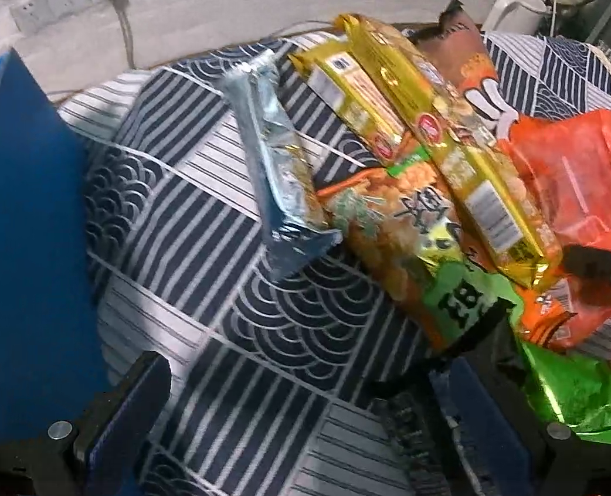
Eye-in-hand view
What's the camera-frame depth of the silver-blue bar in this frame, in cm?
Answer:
19.8 cm.
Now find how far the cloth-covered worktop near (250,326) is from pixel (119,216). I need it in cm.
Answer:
11.2 cm.
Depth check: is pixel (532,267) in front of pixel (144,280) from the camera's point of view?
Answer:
Yes.
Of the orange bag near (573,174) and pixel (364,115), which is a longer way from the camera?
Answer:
Pixel (364,115).
